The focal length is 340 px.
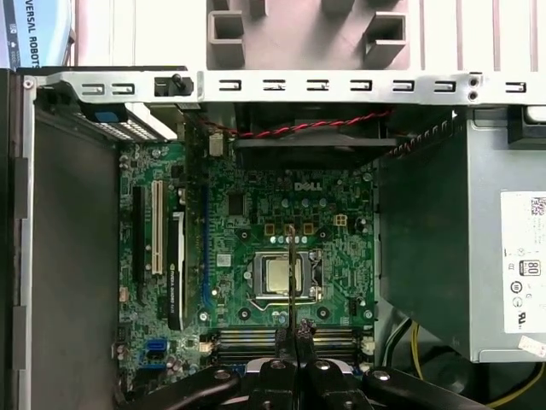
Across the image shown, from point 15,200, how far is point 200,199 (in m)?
0.139

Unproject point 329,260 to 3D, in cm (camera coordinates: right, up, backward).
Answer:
(5.4, -5.0, -32.3)

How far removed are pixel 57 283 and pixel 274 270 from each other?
0.173 meters

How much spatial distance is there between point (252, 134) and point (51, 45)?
0.250 metres

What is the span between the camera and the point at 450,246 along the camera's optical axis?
7.98 inches

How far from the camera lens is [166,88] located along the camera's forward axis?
0.553 ft

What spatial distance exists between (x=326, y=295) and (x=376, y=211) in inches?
3.77

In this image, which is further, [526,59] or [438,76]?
[526,59]

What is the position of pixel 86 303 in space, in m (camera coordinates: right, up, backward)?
(-0.149, -0.076, -0.267)

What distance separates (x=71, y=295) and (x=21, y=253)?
0.301 feet

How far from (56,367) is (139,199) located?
0.148 meters

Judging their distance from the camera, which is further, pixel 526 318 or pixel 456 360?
pixel 456 360

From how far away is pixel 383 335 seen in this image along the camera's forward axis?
13.00 inches

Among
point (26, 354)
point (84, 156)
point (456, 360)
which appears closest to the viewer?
point (26, 354)

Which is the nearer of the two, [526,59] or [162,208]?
[162,208]

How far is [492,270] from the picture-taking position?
0.184 metres

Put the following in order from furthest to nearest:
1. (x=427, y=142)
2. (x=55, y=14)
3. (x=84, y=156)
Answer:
(x=55, y=14) → (x=84, y=156) → (x=427, y=142)

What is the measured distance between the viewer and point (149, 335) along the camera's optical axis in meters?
0.317

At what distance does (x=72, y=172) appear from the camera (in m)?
0.250

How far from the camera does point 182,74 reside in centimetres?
16.8

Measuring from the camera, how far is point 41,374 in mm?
214

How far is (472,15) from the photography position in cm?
34.7

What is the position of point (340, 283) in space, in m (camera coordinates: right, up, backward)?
(0.065, -0.071, -0.323)
